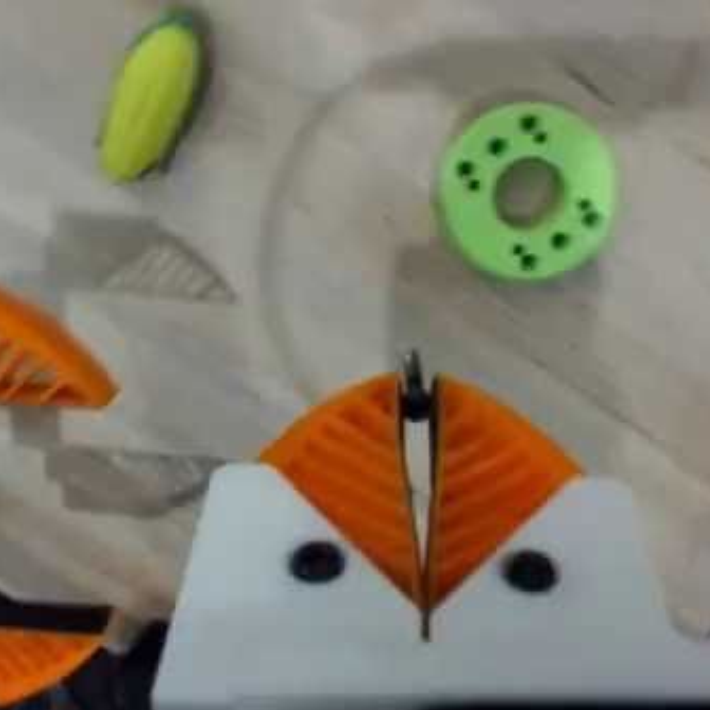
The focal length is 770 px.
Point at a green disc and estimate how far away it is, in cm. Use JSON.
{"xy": [525, 129], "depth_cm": 39.0}
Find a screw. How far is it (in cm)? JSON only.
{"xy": [318, 558], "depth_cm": 14.2}
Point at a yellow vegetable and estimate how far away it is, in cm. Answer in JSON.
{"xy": [163, 77], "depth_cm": 36.7}
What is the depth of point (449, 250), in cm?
42.0
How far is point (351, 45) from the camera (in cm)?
39.0
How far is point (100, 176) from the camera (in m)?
0.411
